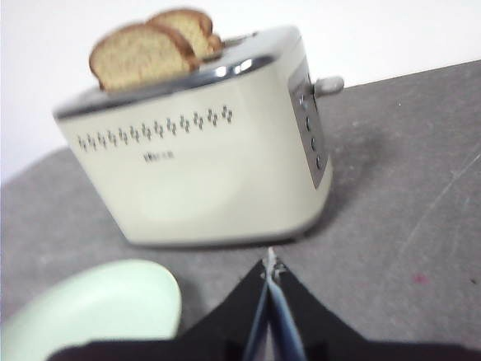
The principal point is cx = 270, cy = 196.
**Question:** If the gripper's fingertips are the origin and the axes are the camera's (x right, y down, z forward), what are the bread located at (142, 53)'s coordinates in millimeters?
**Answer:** (-116, -155, 204)

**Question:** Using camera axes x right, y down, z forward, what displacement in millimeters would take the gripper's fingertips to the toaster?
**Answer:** (-52, -62, 193)

